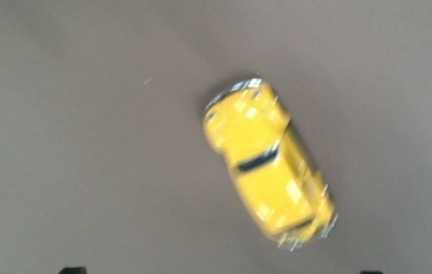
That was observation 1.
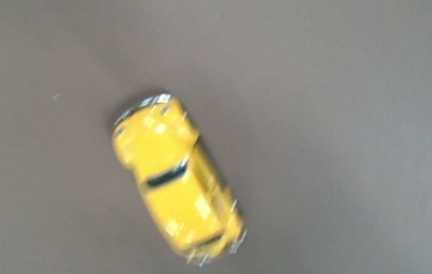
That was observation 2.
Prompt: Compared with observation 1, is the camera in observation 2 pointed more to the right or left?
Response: right

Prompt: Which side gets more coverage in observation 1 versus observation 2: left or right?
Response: left

